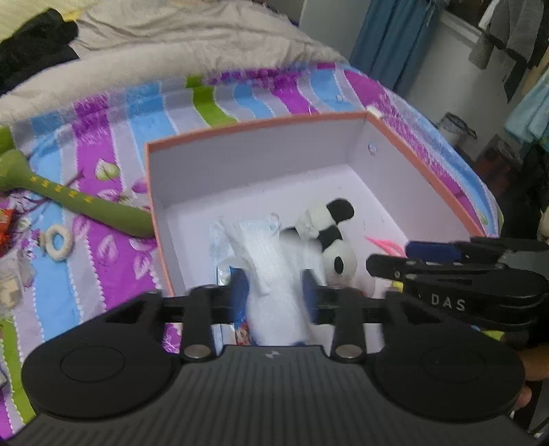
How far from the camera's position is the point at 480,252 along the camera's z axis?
0.505 ft

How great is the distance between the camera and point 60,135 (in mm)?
354

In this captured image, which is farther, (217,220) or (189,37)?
(189,37)

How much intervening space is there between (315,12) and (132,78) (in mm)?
1617

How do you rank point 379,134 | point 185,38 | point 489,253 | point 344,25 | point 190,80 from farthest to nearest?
1. point 344,25
2. point 185,38
3. point 190,80
4. point 379,134
5. point 489,253

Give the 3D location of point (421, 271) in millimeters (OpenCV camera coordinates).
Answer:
(97, 36, 146)

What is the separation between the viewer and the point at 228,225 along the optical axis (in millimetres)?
330

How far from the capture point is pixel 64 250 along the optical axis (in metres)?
0.261

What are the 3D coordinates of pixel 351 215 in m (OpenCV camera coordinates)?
(0.095, -0.001, 0.307)

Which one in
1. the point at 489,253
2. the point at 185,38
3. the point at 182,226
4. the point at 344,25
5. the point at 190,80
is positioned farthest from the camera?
the point at 344,25

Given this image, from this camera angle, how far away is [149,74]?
0.445 meters

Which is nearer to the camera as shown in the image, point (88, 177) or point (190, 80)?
point (88, 177)

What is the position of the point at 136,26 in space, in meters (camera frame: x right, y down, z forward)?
(-0.456, -0.630, 0.583)

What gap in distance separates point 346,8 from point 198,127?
6.288ft

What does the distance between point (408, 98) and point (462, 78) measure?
1.939 ft

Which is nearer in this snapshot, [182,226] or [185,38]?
[182,226]

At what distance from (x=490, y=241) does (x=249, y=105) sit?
0.495m

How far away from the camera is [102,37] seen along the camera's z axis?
0.548m

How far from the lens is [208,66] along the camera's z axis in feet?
1.667

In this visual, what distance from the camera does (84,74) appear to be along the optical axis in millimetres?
385

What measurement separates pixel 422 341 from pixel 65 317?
1.167 feet

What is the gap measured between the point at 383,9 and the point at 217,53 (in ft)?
6.309

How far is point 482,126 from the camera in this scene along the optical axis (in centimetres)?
142.9
